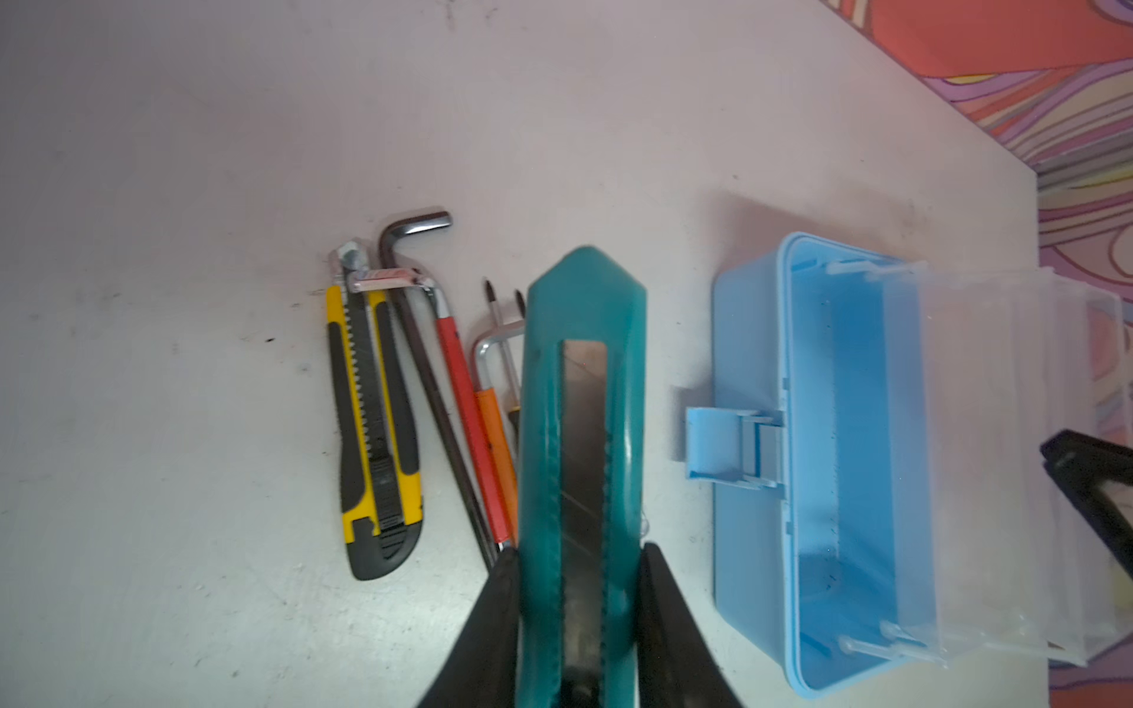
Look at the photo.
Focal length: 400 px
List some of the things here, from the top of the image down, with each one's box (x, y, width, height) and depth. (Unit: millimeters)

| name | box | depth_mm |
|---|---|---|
| yellow black utility knife | [326, 241, 97, 339] | 202 |
| orange handled hex key | [472, 320, 53, 225] | 236 |

